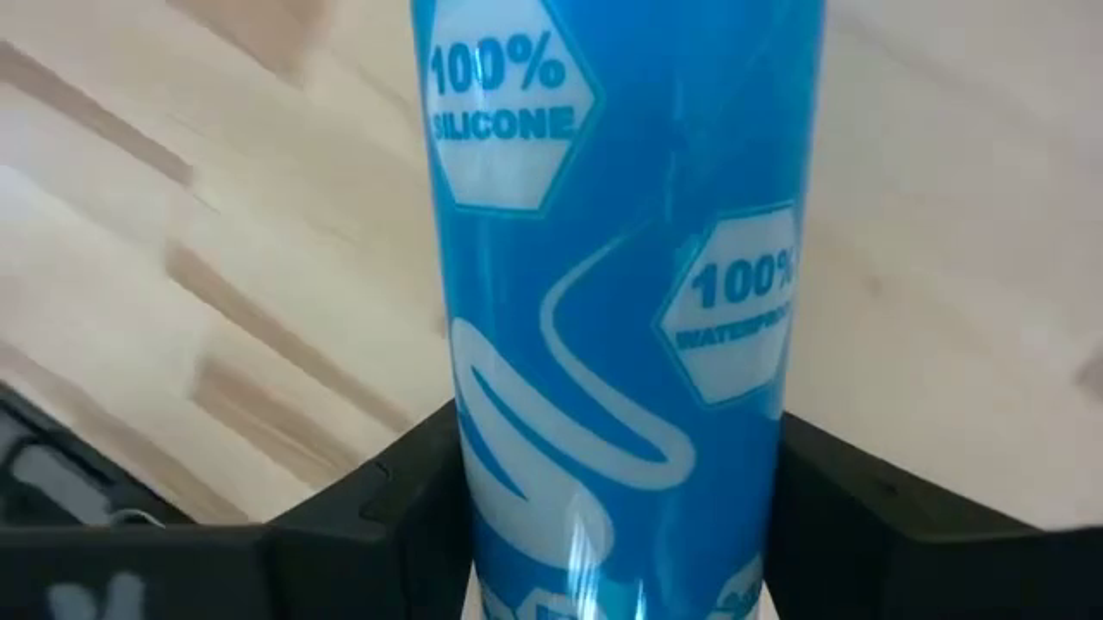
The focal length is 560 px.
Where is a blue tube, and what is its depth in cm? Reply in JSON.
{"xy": [617, 109], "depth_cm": 5.6}
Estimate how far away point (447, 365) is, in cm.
18.6
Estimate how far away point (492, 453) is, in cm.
7.3
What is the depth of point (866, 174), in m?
0.142
